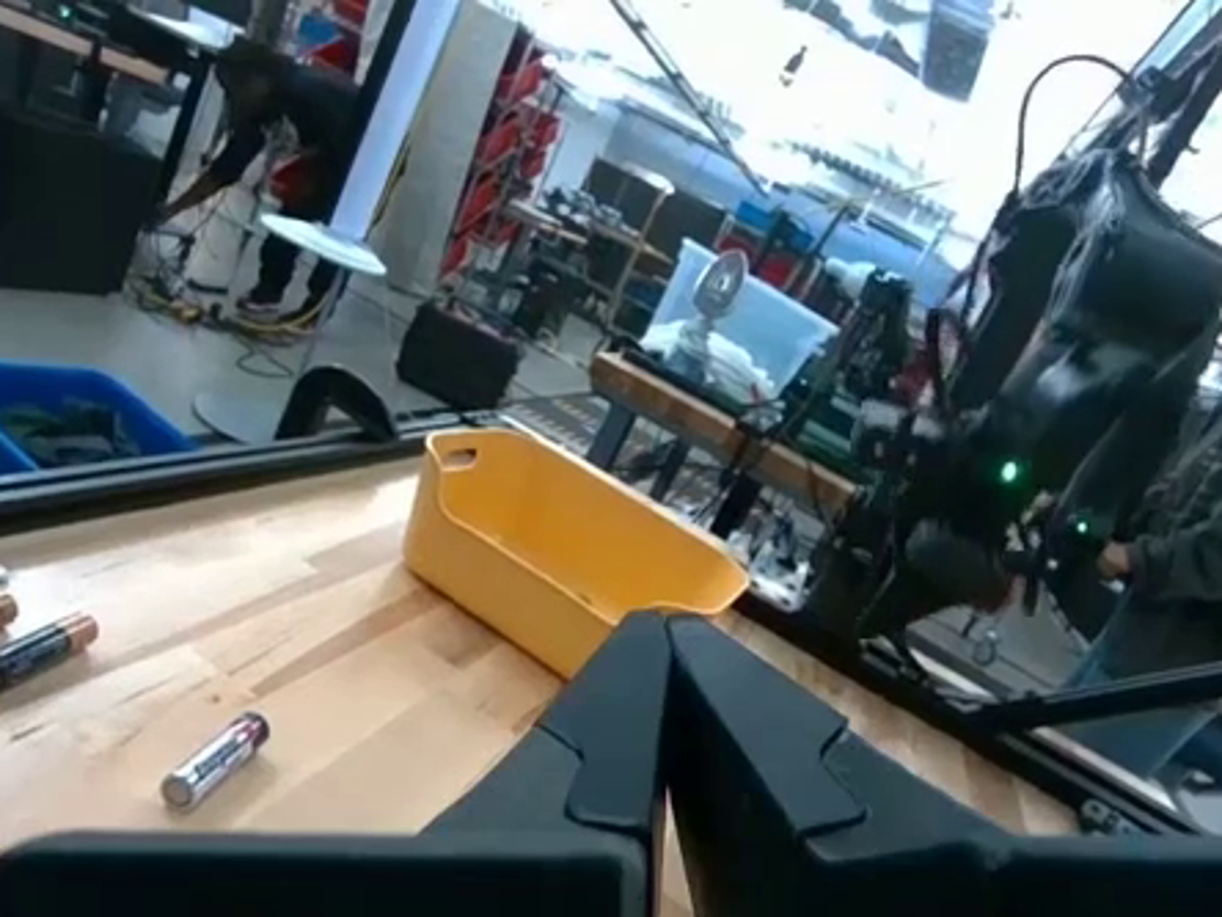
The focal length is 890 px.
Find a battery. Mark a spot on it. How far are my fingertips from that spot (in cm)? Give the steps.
Where the fingertips would meet: pixel (674, 658), depth ~ 11.0 cm
Battery: pixel (196, 775), depth ~ 30.9 cm
Ahead = object depth - fingertip depth = 30.9 - 11.0 = 19.9 cm
Right of the fingertips ~ -14.8 cm
Down from the fingertips ~ 7.6 cm
Total distance = sqrt(ahead**2 + right**2 + down**2) = sqrt(19.9**2 + (-14.8)**2 + 7.6**2) = 25.9 cm
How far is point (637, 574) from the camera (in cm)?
62.3
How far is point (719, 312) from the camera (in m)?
1.977
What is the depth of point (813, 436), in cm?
189.8
